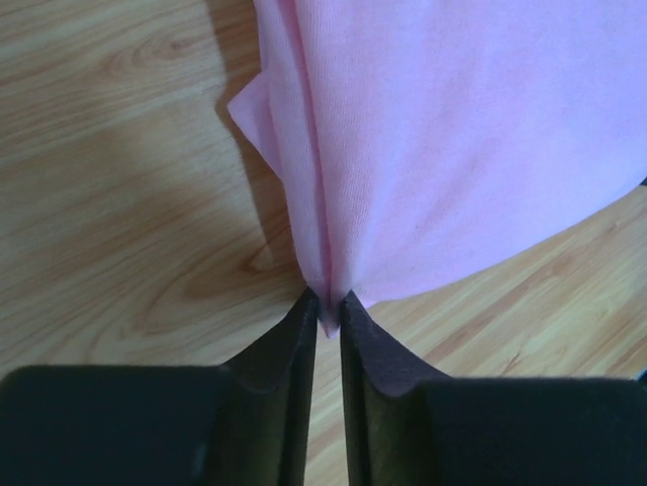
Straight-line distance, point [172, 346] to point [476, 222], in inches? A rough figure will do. 5
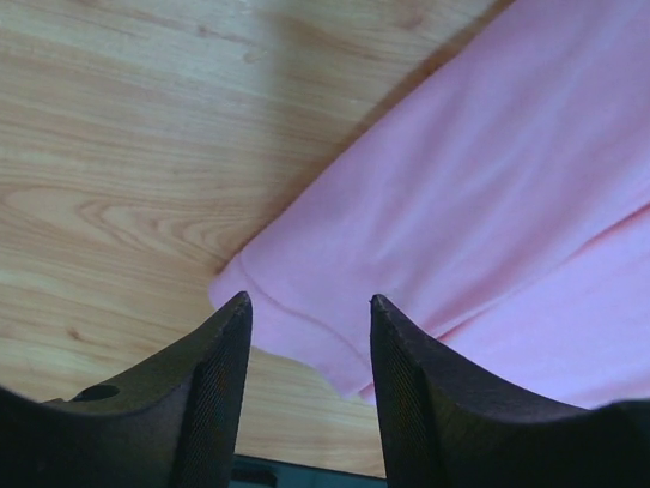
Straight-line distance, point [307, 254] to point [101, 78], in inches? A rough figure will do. 4
